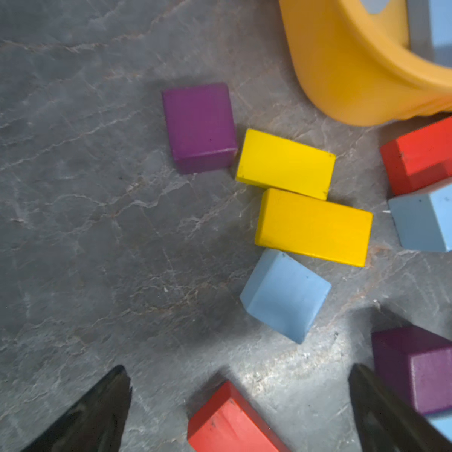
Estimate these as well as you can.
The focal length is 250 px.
1. If only the left half of the picture were kept, would the pale blue building block located at x=440, y=19 be cropped out?
yes
2. Suppose the pale blue building block located at x=440, y=19 gets carried past the yellow brick located at x=280, y=164 to its far side. Would it go left or right across the image?
left
